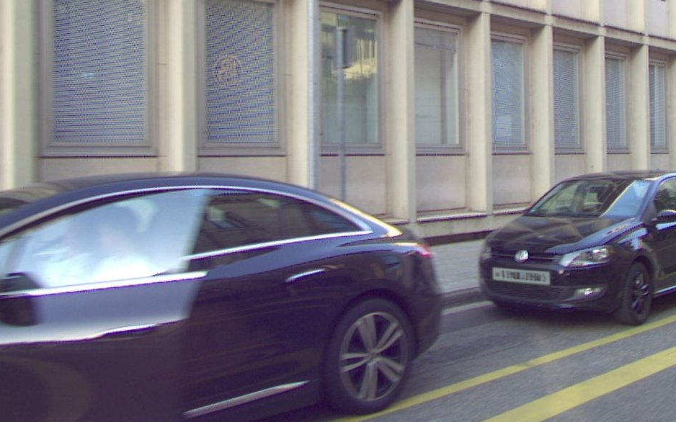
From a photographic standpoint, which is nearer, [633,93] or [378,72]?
[378,72]

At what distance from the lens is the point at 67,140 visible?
8279 millimetres

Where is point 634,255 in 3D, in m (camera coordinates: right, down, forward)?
(2.75, 0.39, 6.63)

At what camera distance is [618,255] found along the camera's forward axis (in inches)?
258

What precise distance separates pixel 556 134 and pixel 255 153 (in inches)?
264

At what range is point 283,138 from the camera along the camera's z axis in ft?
33.4

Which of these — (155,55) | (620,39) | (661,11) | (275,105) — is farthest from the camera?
(661,11)

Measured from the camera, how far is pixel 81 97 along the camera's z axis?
27.5 ft

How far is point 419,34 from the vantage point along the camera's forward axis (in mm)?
12546

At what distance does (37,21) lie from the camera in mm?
7997

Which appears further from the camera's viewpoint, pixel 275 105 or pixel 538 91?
pixel 538 91

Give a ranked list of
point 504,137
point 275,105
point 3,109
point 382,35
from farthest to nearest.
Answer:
point 504,137 → point 382,35 → point 275,105 → point 3,109

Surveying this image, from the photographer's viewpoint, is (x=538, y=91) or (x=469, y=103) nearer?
(x=469, y=103)

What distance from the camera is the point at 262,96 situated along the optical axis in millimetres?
10084

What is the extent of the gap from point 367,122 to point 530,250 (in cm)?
529

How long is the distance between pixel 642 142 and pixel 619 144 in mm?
766

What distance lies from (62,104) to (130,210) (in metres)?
4.68

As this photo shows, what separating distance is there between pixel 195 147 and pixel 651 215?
5.37 metres

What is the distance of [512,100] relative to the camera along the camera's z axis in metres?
13.6

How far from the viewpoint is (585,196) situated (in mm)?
8756

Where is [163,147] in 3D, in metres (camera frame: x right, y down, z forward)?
(-2.20, -0.78, 9.06)

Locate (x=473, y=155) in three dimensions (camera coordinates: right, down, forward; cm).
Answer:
(242, -95, 1274)

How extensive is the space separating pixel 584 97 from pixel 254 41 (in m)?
8.13
